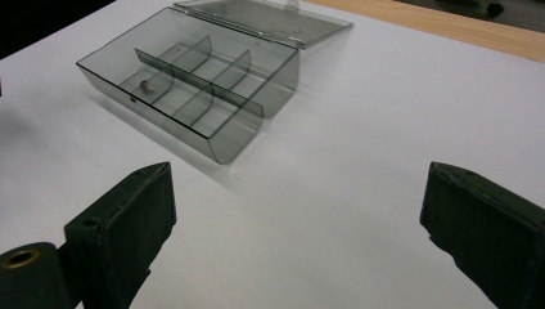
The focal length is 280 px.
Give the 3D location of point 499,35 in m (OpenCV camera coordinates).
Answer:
(0.272, -0.142, 0.332)

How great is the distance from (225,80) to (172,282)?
0.184 metres

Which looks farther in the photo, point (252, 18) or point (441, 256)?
point (252, 18)

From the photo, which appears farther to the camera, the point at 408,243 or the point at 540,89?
the point at 540,89

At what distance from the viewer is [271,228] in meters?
0.202

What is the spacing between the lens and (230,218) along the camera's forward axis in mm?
209

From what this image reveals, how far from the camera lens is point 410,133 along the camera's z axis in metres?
0.242

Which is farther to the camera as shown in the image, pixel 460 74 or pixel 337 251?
pixel 460 74

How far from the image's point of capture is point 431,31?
34.6 centimetres

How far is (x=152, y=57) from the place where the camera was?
30.0cm

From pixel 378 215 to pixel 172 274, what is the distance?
149mm

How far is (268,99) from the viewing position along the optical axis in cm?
24.1

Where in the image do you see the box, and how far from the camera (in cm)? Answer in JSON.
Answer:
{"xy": [193, 83], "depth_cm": 28.8}

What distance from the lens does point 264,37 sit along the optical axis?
0.878 feet

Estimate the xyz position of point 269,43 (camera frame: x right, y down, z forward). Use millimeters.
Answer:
(-3, -106, 267)

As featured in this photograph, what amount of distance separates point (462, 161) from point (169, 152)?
0.246m

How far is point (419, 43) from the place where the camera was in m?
0.316

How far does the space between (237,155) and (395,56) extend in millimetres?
208
